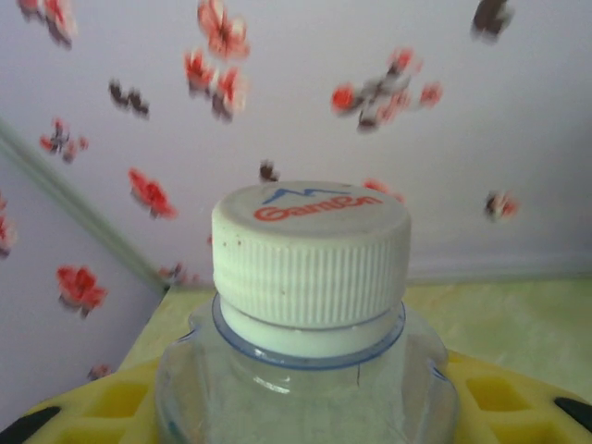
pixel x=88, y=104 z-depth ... 560 mm
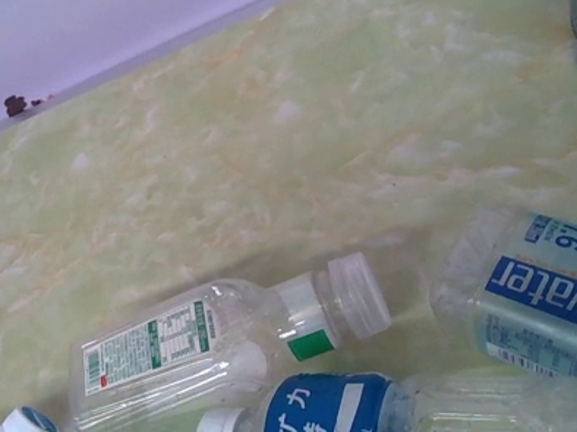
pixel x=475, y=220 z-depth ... 251 mm
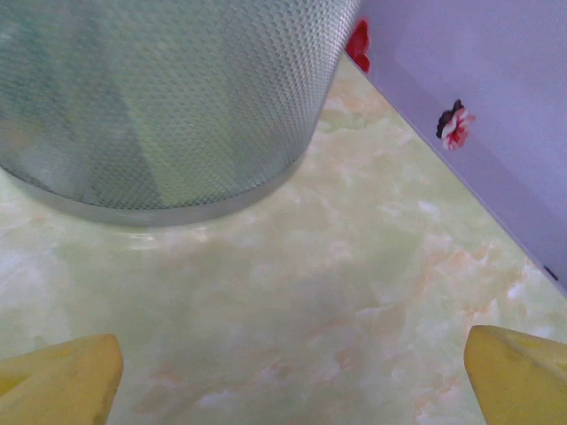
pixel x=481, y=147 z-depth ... 309 mm
